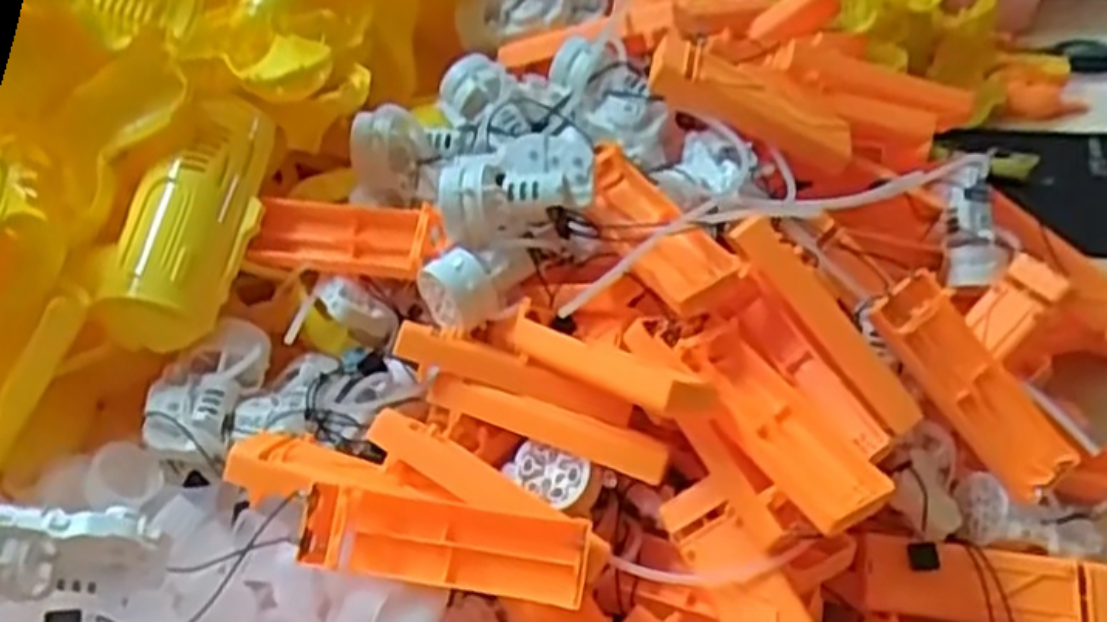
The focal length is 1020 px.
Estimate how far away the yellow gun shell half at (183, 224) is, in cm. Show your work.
Edges: (240, 99), (138, 348)
True size ≈ 12.9 cm
Size in the image = √((240 - 138)² + (348 - 99)²) = 269 px
Distance from the camera = focal length · true size / size in the image = 1020 · 12.9 / 269 = 48.9 cm
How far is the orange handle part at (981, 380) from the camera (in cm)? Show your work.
Edges: (892, 289), (1051, 485)
True size ≈ 11.4 cm
Size in the image = √((1051 - 892)² + (485 - 289)²) = 252 px
Distance from the camera = focal length · true size / size in the image = 1020 · 11.4 / 252 = 46.1 cm
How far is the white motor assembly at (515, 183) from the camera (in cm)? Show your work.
Edges: (436, 206), (594, 154)
True size ≈ 7.5 cm
Size in the image = √((594 - 436)² + (206 - 154)²) = 166 px
Distance from the camera = focal length · true size / size in the image = 1020 · 7.5 / 166 = 46.1 cm
